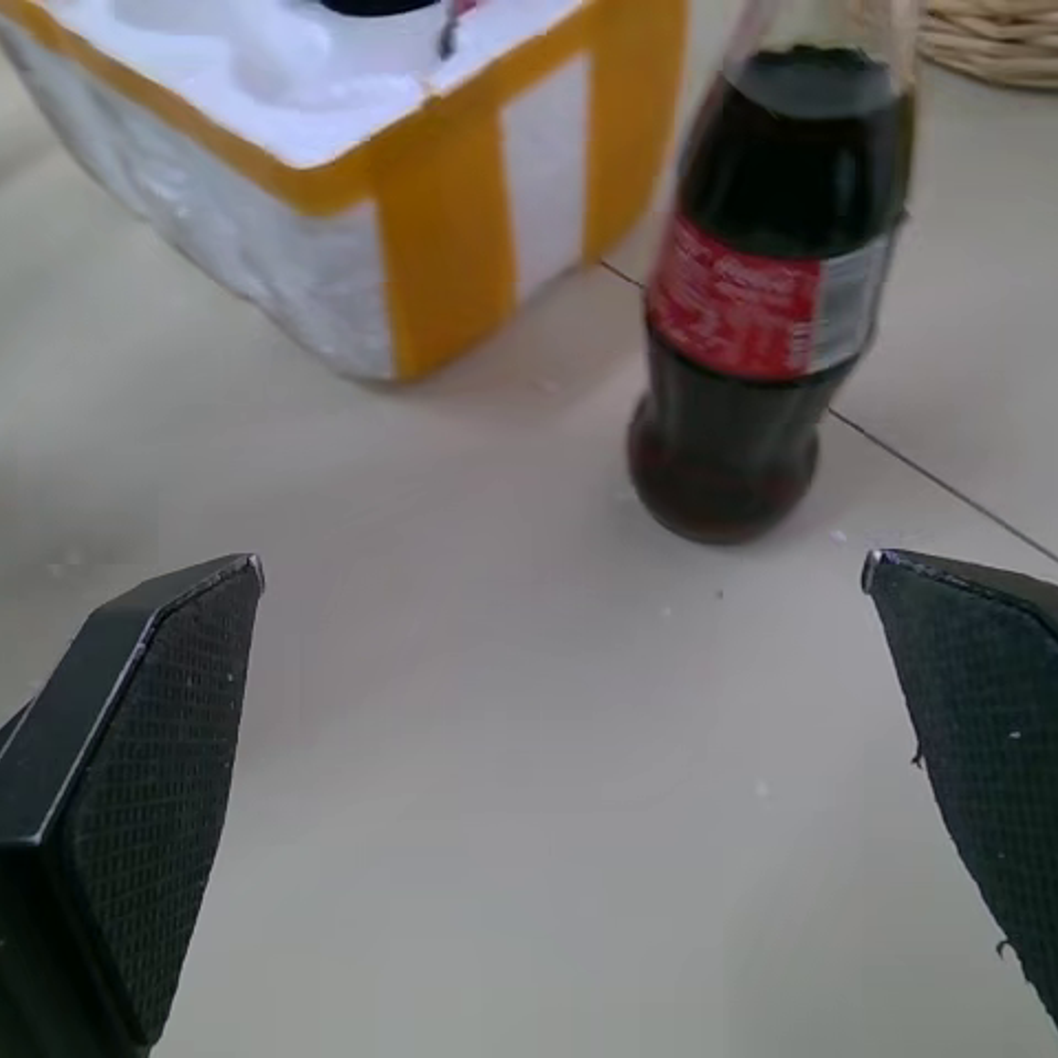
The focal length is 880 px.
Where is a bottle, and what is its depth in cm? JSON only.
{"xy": [796, 159], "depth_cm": 17.0}
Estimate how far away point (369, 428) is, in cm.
31.2
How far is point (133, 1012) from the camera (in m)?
0.064
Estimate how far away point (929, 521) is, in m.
0.273
